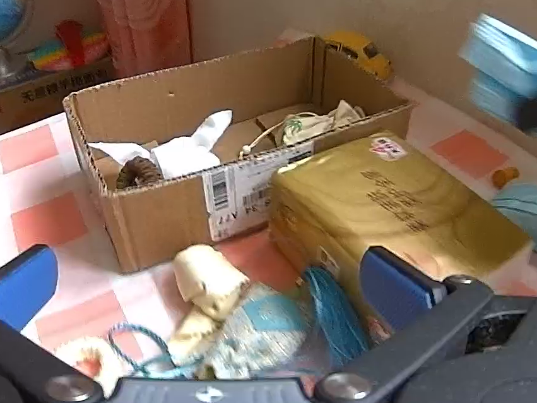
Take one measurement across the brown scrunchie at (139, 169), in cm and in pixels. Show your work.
True size ≈ 3.0 cm
Edge pixels: (117, 175), (157, 167)
Size in the image = √((157 - 117)² + (175 - 167)²) = 41 px
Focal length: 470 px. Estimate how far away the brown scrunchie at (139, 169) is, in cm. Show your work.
Distance from the camera = focal length · true size / size in the image = 470 · 3.0 / 41 = 34.4 cm
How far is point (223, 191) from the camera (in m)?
0.282
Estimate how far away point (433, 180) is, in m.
0.254
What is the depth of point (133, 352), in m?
0.245
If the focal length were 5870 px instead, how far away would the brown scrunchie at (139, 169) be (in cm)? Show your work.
Distance from the camera = focal length · true size / size in the image = 5870 · 3.0 / 41 = 429.5 cm
